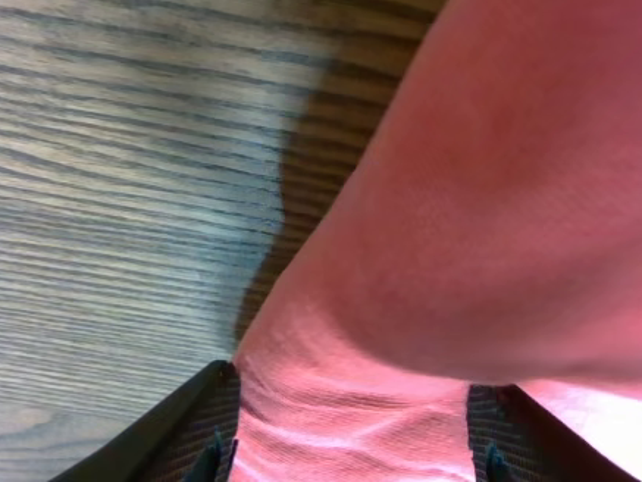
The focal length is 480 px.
Input: sideways move needed to align with the fabric seen at (x=566, y=246), in millimetres?
Output: I'd say 34 millimeters right.
Input: In the camera on the hand, the fabric seen at (x=566, y=246) is how much up or down from the gripper center line, in millimetres?
Output: Shift 35 millimeters up to line up.
Input: How far into the scene is the fabric seen at (x=566, y=246), counting from the camera, in millimetres?
Output: The depth is 76 millimeters.
